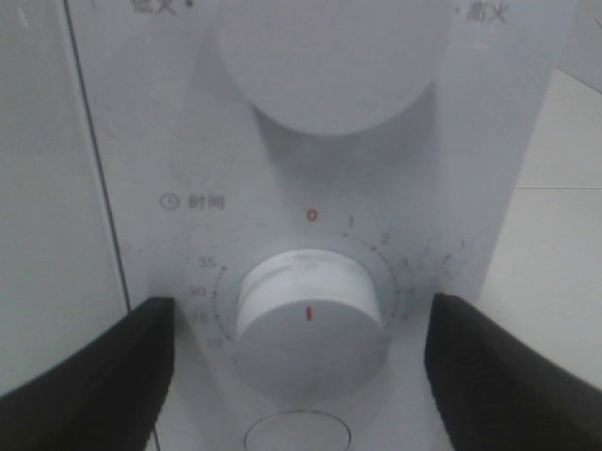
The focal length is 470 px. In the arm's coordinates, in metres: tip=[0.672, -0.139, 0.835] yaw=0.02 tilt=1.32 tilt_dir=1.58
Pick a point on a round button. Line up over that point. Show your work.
Round button: at (293, 431)
Spot straight below the gripper: (301, 330)
Error right in the picture: about 0.002 m
Error up in the picture: about 0.003 m
Picture right, in the arm's axes = (cos(yaw), sin(yaw)) = (cos(0.02), sin(0.02)) = (1.000, 0.020)
Picture up, in the arm's axes = (-sin(yaw), cos(yaw)) = (-0.020, 1.000)
Move = error right * picture right + error up * picture up = 0.002 * (1.000, 0.020) + 0.003 * (-0.020, 1.000) = (0.002, 0.003) m
New position = tip + move = (0.672, -0.139) + (0.002, 0.003) = (0.674, -0.136) m
Length of the move = sqrt(0.002^2 + 0.003^2) = 0.004 m
Lined up already (within 0.02 m)? 0.004 < 0.02, so yes
